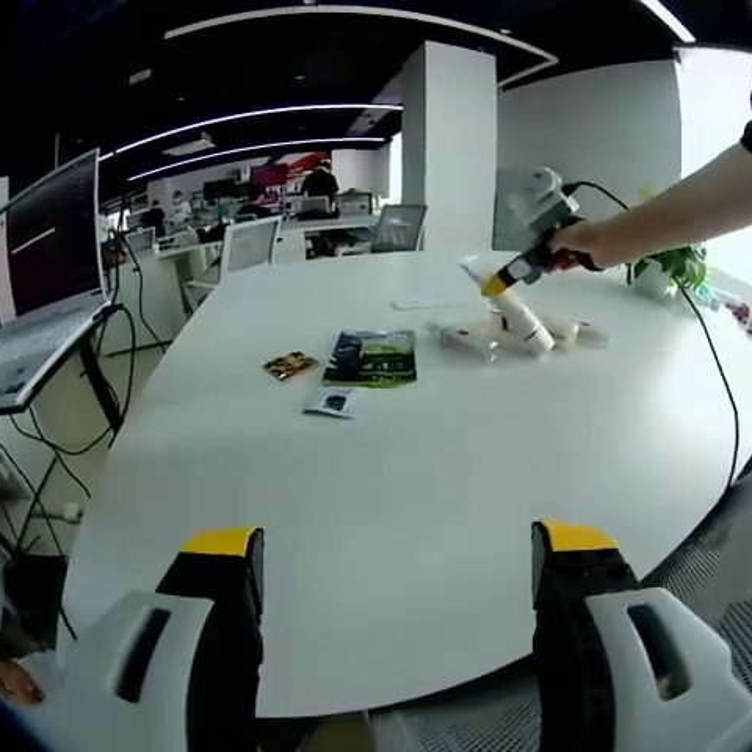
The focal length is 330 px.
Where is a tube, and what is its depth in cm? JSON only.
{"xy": [519, 315], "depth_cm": 44.3}
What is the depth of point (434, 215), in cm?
274.8
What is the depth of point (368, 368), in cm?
42.7
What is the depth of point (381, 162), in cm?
494.8
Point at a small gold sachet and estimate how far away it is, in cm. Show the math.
Location: (289, 367)
Edges: (271, 374), (308, 355)
Size in pixels = sqrt((308 - 271)**2 + (374 - 355)**2) = 42 px
Physical size ~ 5.9 cm
Depth = focal length * physical size / size in pixels = 330 * 5.9 / 42 = 46.4 cm
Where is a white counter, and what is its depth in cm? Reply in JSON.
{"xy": [409, 470], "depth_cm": 28.1}
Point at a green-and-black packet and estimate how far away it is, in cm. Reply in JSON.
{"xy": [372, 357], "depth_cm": 45.2}
